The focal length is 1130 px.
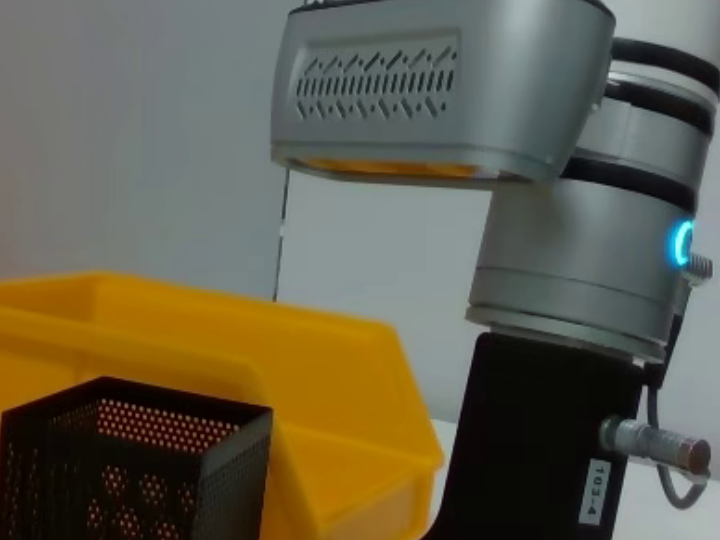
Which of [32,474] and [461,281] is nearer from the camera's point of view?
[32,474]

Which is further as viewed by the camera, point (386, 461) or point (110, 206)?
point (110, 206)

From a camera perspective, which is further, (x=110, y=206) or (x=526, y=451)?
(x=110, y=206)

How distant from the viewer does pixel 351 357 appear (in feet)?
1.845

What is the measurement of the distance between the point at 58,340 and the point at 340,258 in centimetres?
47.7

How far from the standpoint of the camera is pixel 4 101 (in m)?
0.612

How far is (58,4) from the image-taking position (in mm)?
642

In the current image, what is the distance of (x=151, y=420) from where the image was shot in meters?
0.428

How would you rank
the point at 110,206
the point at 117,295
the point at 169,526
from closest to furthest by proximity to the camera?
the point at 169,526 < the point at 117,295 < the point at 110,206

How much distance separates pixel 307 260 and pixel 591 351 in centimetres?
66.3

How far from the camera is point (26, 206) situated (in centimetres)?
64.3

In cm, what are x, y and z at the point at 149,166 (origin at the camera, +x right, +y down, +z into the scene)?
(-14.2, -7.0, 75.3)

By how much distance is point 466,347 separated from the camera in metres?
0.910

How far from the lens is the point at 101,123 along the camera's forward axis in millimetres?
697

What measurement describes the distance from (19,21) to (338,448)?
0.956ft

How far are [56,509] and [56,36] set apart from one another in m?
0.361

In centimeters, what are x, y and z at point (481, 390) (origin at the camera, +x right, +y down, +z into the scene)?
(3.3, 3.3, 30.7)

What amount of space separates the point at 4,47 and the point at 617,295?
1.395ft

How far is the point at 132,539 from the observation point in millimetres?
358

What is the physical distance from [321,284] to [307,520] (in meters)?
0.525

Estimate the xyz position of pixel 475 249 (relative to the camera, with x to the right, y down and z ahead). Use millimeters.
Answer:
(92, -16, 902)

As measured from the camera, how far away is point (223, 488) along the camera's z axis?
372 mm

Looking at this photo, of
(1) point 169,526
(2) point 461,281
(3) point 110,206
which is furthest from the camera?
(2) point 461,281
